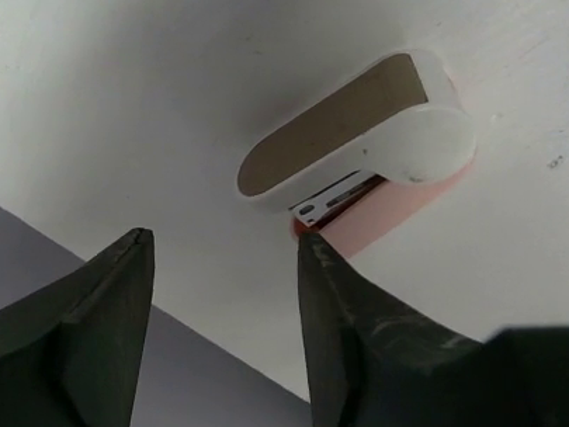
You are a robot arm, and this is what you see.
[request] Pick the farther one: the surface at (x=287, y=135) or the surface at (x=87, y=313).
[reply] the surface at (x=287, y=135)
[request] Give the 3D distance separating the surface at (x=287, y=135) and the surface at (x=69, y=222).
[reply] 8.9 cm
[request] Checking: how far is the surface at (x=469, y=55) from my camera right now?
[reply] 15.1 cm
